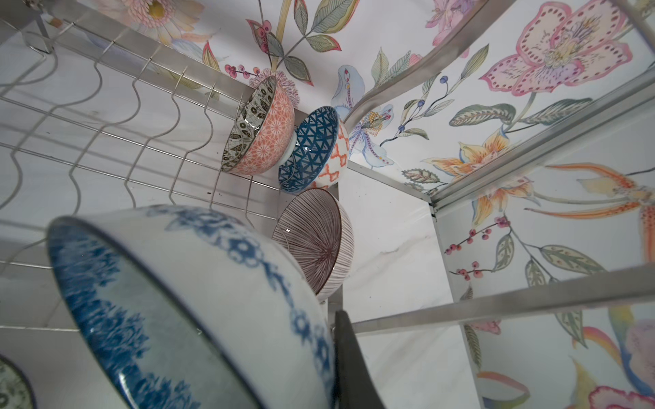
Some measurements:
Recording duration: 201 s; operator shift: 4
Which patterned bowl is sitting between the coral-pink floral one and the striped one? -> The blue-triangle bowl
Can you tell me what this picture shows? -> Several patterned bowls are seen close up around a metal wire dish rack, with a colourful floral-patterned wall behind them.
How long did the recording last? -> 201 s
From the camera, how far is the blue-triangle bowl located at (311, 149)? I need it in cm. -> 32.6
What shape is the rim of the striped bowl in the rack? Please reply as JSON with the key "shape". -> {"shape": "round"}
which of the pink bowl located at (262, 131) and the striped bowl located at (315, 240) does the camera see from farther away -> striped bowl
